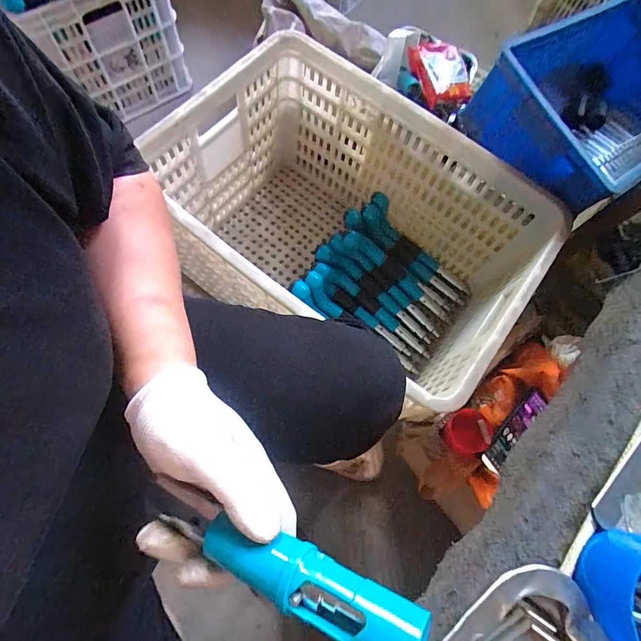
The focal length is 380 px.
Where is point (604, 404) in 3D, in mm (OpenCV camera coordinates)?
(201, 60, 267)

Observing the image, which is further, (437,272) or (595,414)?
(437,272)

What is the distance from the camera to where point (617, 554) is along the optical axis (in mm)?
216

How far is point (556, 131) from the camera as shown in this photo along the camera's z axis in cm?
57.0

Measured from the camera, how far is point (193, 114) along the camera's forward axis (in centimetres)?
65.4

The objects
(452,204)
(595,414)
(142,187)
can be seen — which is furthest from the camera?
(452,204)

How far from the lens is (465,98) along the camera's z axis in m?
0.687

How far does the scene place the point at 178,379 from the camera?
0.244 meters

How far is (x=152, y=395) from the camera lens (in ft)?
0.764

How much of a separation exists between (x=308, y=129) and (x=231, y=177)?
0.206 m

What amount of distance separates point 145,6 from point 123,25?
65 millimetres

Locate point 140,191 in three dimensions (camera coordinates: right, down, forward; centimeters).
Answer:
(-14.0, -10.0, 29.5)

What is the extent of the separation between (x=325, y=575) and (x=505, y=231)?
0.713 metres

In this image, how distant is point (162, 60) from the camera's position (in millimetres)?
982

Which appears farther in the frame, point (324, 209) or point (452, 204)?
point (324, 209)

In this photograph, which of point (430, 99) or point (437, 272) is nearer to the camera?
point (430, 99)

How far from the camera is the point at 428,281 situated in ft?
2.957

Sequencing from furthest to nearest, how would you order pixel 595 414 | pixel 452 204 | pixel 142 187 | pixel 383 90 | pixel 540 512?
pixel 452 204 > pixel 383 90 > pixel 142 187 > pixel 595 414 > pixel 540 512

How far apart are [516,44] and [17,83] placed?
697mm

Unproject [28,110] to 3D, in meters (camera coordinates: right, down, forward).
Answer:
(-0.146, -0.106, 0.190)

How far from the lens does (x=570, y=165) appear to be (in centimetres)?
59.2

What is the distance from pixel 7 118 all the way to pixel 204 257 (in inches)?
19.52

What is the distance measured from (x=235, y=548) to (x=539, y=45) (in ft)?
2.731
